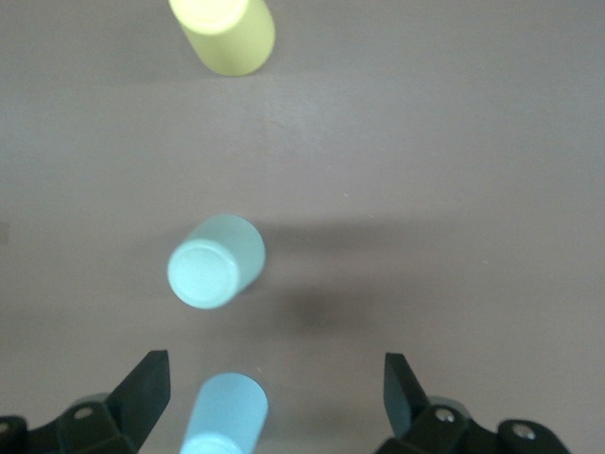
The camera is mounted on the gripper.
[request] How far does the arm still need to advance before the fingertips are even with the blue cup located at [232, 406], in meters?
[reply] 0.167 m
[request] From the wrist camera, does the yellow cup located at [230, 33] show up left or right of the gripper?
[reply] left
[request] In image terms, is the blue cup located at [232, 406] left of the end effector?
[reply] yep
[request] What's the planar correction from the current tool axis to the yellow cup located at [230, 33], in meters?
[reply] left 0.042 m and up 0.188 m
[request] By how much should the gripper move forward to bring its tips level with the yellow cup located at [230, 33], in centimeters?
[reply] 12.2 cm
